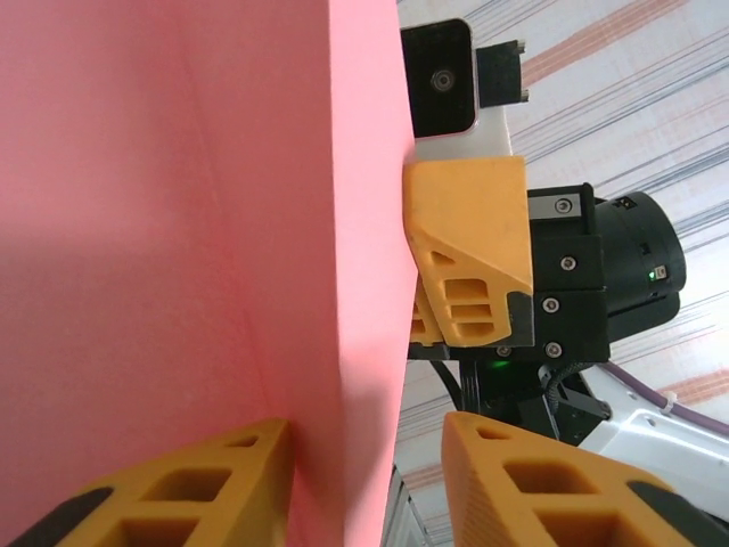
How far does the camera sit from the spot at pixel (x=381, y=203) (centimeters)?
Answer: 8.4 cm
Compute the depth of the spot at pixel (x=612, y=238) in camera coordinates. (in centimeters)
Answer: 21.5 cm
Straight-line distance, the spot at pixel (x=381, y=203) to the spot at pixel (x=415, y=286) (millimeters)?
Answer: 26 mm
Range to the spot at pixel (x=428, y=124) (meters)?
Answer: 0.171 m
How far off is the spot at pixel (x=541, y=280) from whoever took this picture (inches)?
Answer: 6.1 in
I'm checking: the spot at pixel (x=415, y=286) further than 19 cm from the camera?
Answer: no
